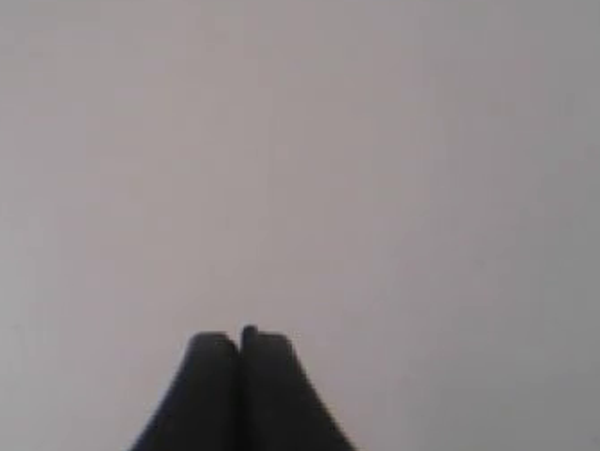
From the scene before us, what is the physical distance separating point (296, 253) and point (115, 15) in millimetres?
159

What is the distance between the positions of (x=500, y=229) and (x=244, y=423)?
20.2cm

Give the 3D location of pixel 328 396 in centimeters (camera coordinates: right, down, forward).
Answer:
(0.8, 4.7, 24.8)

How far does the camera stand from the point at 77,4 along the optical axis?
38.2 cm

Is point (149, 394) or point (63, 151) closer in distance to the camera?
point (149, 394)

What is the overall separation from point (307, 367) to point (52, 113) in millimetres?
150

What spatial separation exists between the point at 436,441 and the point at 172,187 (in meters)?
0.123

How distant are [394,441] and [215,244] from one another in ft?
0.281

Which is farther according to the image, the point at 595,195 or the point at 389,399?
the point at 595,195

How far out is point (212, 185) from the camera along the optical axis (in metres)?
0.302

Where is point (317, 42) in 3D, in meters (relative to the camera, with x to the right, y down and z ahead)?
(0.007, -0.074, 0.351)

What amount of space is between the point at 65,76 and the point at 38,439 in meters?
0.161

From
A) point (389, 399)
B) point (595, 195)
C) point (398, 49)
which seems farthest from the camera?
point (398, 49)

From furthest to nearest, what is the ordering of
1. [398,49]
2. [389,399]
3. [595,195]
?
[398,49], [595,195], [389,399]

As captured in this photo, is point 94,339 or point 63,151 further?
point 63,151

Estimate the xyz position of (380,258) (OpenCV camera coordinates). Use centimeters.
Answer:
(2.5, 1.0, 27.7)

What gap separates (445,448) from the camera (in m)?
0.237

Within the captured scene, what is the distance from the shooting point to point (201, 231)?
289 mm

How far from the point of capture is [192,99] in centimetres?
33.4

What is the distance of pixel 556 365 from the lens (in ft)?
0.820

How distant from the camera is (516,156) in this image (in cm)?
30.2

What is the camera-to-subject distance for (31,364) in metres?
0.259

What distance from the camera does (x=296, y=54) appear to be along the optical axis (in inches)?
13.68
